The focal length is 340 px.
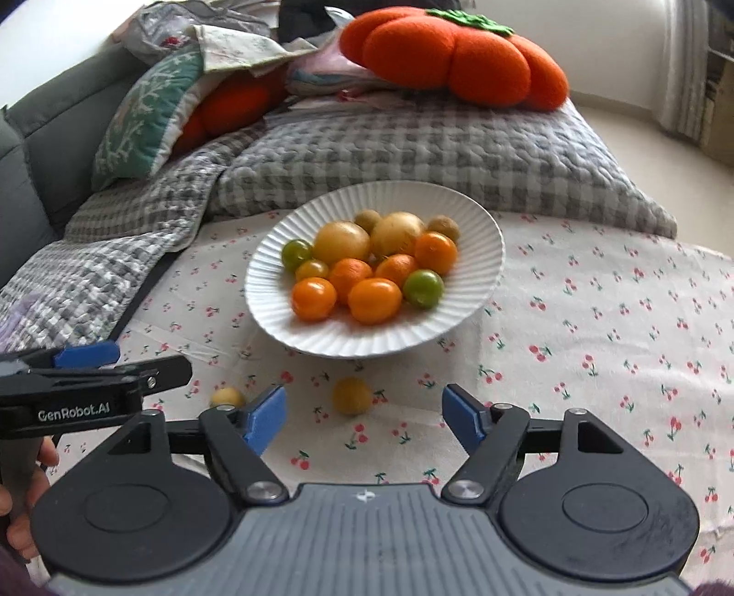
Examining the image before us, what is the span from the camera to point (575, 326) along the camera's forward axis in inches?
9.24

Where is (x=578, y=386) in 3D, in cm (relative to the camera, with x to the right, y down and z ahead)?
(15.2, 5.3, 20.3)

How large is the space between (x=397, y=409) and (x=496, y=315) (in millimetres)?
106

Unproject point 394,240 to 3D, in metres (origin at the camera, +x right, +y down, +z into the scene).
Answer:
(0.026, -0.058, 0.273)

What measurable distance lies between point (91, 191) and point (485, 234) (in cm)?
86.7

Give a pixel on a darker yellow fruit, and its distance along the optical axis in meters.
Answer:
[352,395], 0.217 meters

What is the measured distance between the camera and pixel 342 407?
21.9 cm

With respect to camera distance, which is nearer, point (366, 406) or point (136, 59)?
point (366, 406)

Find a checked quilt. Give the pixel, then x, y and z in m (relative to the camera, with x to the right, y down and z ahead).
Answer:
(413,156), at (0.056, -0.171, 0.347)

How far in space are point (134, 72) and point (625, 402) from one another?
122.2cm

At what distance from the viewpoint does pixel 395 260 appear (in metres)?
0.253

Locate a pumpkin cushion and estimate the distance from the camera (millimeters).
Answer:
(454, 60), 332 millimeters

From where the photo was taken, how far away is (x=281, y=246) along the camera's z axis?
1.017ft

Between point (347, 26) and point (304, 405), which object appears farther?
point (347, 26)

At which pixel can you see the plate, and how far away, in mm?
[486,257], 246 mm

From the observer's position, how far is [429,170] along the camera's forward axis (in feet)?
1.118

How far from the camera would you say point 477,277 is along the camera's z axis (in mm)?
237

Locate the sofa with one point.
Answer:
(41, 151)

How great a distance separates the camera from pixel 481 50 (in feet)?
1.036

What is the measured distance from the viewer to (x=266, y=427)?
0.101 metres

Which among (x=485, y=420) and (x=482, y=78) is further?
(x=482, y=78)

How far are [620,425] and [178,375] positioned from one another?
286mm
